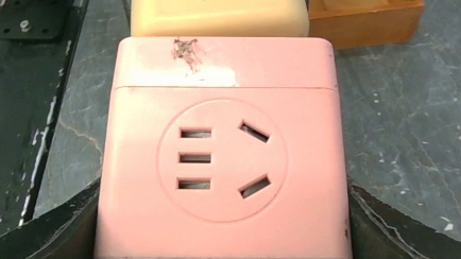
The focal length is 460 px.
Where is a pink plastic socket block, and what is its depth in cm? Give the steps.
Location: (224, 201)
Edge pixels: (104, 156), (343, 158)
Apparent size = sqrt((343 - 104)^2 + (158 - 156)^2) = 239 px
Actual size ≈ 5.7 cm
Depth = focal length * actual size / apparent size = 460 * 5.7 / 239 = 11.0 cm
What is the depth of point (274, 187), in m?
0.11
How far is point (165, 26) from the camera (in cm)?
14.0
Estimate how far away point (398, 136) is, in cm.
40.0
